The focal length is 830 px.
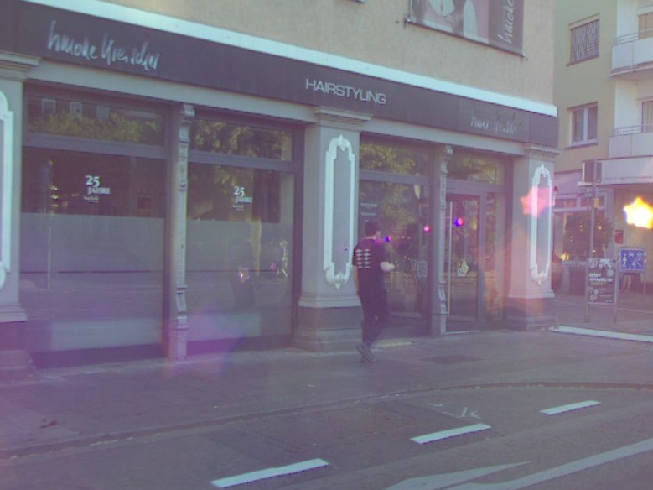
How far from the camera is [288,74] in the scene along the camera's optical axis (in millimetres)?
10854

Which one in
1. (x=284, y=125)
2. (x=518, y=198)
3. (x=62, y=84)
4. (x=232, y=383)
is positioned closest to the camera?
(x=232, y=383)

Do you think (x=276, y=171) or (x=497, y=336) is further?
(x=497, y=336)

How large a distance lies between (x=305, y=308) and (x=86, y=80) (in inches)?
168

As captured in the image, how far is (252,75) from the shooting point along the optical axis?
1048 centimetres

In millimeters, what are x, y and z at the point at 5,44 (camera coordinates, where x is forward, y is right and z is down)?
(8366, -3267, -1956)

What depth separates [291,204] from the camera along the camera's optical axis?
38.5 feet

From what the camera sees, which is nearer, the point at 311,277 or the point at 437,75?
the point at 311,277

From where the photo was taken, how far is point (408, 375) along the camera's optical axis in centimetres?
967

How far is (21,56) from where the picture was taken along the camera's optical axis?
8.41 metres

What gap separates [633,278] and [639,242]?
1.68m

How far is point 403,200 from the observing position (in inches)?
750

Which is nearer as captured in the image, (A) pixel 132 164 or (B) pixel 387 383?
(B) pixel 387 383

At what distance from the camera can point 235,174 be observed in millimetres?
13158

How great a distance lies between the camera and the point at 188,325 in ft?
32.8

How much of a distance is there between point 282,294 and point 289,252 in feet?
2.12

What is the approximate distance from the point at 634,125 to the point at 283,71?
22563mm

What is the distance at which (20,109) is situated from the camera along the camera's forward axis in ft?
27.9

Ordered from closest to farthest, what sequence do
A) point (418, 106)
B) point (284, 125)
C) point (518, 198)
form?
point (284, 125) → point (418, 106) → point (518, 198)

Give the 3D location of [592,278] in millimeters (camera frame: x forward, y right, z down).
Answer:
(16752, 5292, 639)

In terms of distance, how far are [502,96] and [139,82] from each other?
6906 millimetres

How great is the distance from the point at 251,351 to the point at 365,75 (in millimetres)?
4083

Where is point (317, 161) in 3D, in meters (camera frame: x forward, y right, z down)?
(11.48, -0.13, -1.11)
